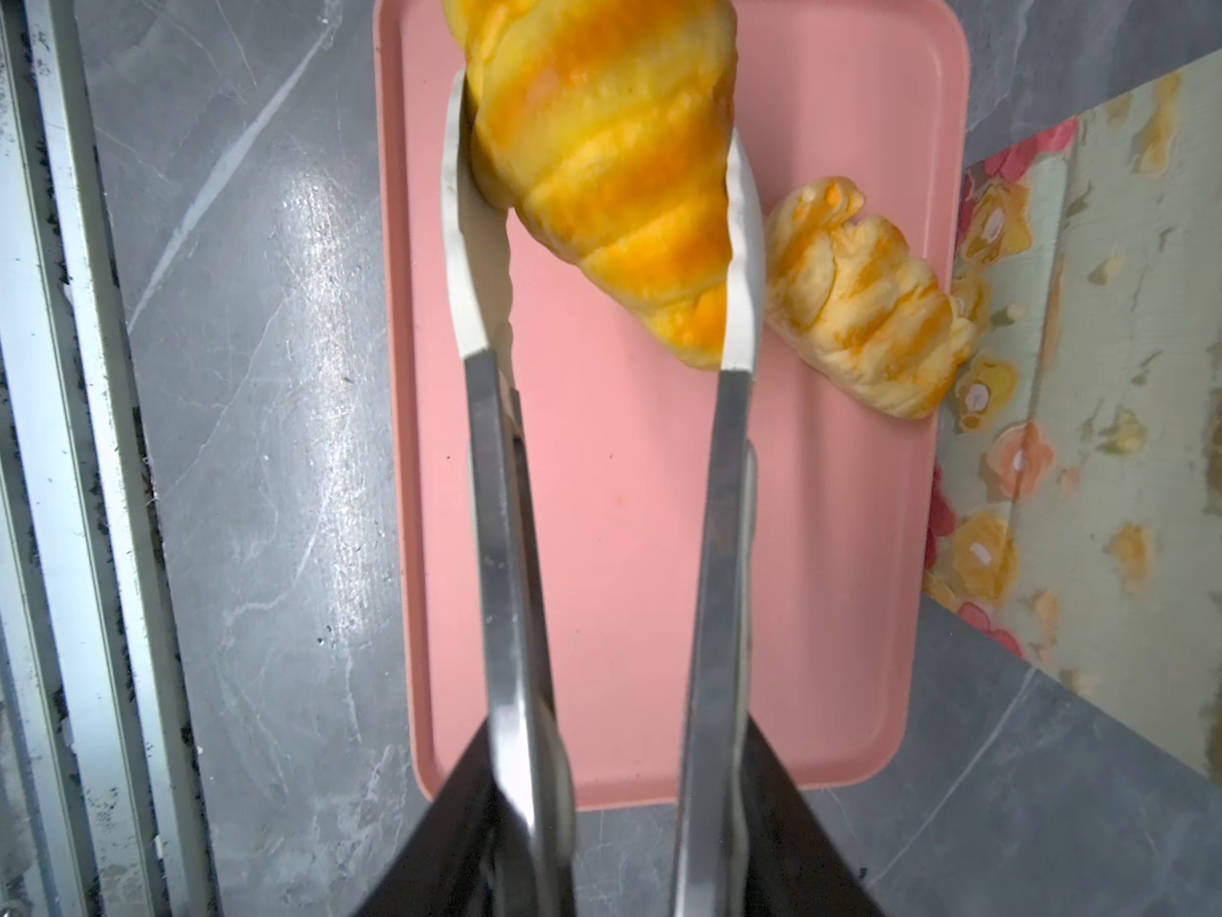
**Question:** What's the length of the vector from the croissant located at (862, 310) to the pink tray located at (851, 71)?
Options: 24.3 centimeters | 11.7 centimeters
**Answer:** 11.7 centimeters

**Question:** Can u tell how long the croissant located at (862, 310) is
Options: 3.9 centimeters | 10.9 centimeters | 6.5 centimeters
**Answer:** 10.9 centimeters

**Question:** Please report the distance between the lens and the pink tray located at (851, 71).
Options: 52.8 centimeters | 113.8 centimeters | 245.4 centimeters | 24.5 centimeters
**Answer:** 24.5 centimeters

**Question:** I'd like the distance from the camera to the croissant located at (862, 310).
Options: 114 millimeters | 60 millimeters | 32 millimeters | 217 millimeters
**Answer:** 217 millimeters

